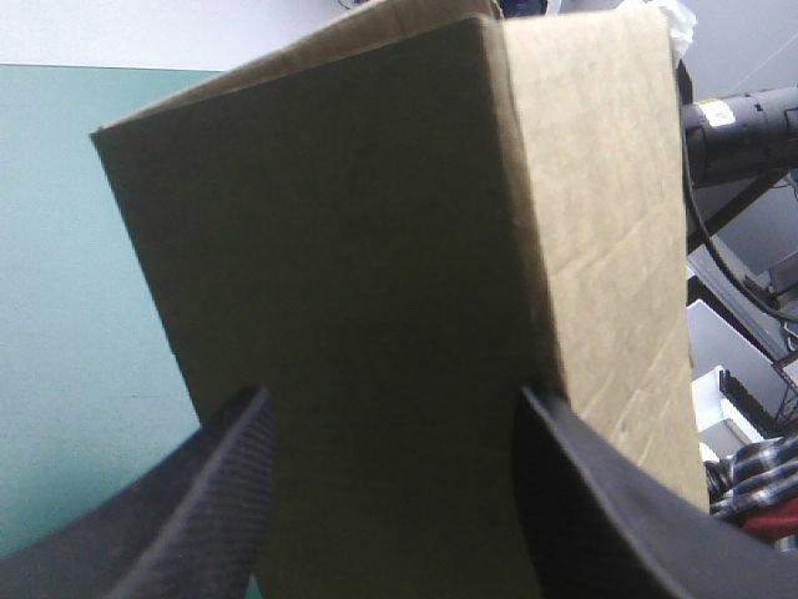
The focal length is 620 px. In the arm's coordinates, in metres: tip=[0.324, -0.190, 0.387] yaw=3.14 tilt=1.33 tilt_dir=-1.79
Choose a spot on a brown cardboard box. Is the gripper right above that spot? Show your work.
Brown cardboard box: at (394, 231)
Going straight down, the gripper lands: below the image
Error right in the image ≈ -0.019 m
Error up in the image ≈ 0.028 m
Image right, in the arm's axes = (cos(yaw), sin(yaw)) = (cos(3.14), sin(3.14)) = (-1.000, 0.002)
Image up, in the arm's axes = (-sin(yaw), cos(yaw)) = (-0.002, -1.000)
Move = error right × image right + error up × image up = -0.019 × (-1.000, 0.002) + 0.028 × (-0.002, -1.000) = (0.019, -0.028) m
Goal = tip + move = (0.324, -0.190) + (0.019, -0.028) = (0.343, -0.218) m
Distance to move = √(0.019² + (-0.028)²) = 0.034 m
Lined up (within 0.02 m)? 0.034 ≥ 0.02, so no
